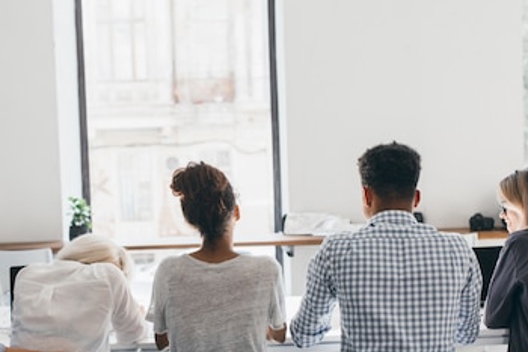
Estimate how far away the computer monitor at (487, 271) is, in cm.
271.9
